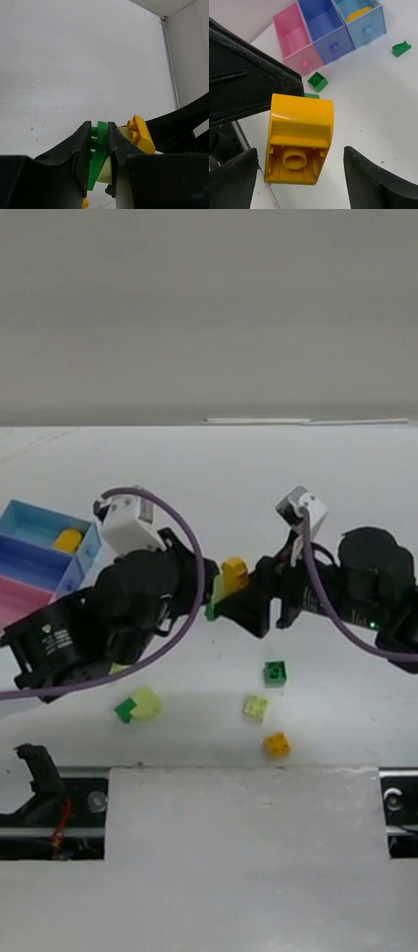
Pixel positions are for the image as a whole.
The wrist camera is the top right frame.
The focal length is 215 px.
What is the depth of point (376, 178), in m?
0.09
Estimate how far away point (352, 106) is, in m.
0.43
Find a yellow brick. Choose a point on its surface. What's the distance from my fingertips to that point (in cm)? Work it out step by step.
Where the fingertips would meet: pixel (300, 152), depth ≈ 14.9 cm
Yellow brick: pixel (299, 136), depth ≈ 10.9 cm
Ahead = object depth - fingertip depth = 10.9 - 14.9 = -4.0 cm
Right of the fingertips ≈ 0.1 cm
Down from the fingertips ≈ -1.3 cm
Straight-line distance = √(ahead² + right² + down²) = √((-4.0)² + 0.1² + (-1.3)²) = 4.2 cm
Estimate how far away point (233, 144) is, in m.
0.50
